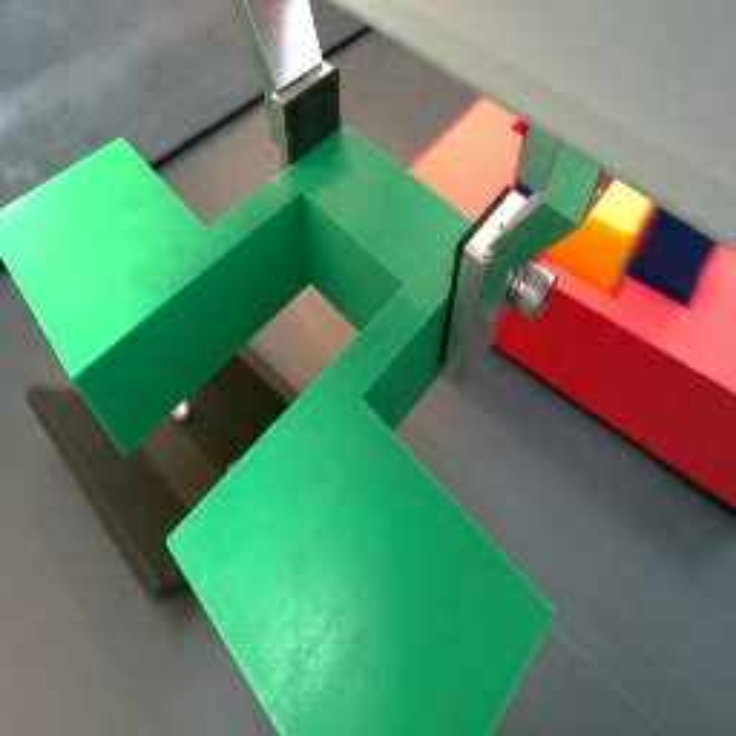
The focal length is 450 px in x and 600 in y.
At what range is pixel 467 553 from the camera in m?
0.094

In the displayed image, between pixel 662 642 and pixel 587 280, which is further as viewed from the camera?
pixel 587 280

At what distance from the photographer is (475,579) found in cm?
9.2

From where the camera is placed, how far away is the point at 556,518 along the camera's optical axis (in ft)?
0.748

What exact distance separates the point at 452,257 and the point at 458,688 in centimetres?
8.6

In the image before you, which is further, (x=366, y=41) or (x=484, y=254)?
(x=366, y=41)

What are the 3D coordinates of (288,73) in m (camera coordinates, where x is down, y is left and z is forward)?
(-0.072, 0.023, 0.145)

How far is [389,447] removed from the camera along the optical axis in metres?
0.105

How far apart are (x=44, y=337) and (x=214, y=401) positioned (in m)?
0.135

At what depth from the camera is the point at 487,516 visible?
0.230m

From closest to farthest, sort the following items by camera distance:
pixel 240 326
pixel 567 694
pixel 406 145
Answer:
pixel 240 326 < pixel 567 694 < pixel 406 145

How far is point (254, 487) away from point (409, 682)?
0.044 meters

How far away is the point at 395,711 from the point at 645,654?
0.568ft

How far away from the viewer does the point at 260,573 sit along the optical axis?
9.2 cm

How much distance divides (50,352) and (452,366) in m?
0.278

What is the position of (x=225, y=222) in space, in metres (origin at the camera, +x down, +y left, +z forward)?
(-0.034, 0.042, 0.141)

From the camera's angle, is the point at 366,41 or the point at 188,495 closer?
the point at 188,495

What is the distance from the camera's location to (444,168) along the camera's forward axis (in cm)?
28.9

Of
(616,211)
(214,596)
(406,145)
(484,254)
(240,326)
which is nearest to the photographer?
(214,596)

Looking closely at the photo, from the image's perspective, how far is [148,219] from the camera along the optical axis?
0.141 metres

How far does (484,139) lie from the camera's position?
306mm

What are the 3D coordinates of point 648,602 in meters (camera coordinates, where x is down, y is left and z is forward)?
(0.082, -0.135, 0.207)

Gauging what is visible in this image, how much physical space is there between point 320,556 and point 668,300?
0.220 meters
